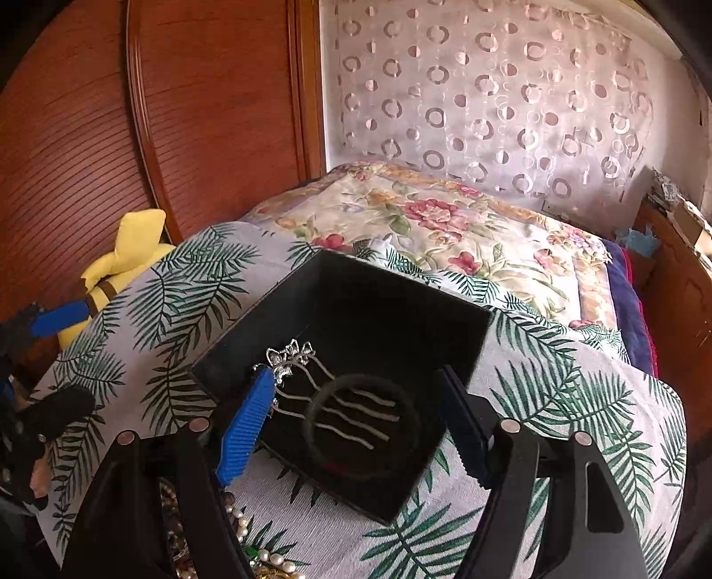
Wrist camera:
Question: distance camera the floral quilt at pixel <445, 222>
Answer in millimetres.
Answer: 911mm

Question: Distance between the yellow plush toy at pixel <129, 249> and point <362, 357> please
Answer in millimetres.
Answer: 555mm

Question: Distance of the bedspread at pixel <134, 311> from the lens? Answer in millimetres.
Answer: 240mm

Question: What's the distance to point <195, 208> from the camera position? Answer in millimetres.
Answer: 790mm

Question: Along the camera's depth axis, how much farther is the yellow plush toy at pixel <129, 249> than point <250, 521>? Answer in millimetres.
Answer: 313mm

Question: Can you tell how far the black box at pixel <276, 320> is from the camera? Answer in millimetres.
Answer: 178mm

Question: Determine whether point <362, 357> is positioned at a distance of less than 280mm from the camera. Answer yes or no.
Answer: yes

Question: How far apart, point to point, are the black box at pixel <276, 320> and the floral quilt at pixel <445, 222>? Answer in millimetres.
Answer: 873mm

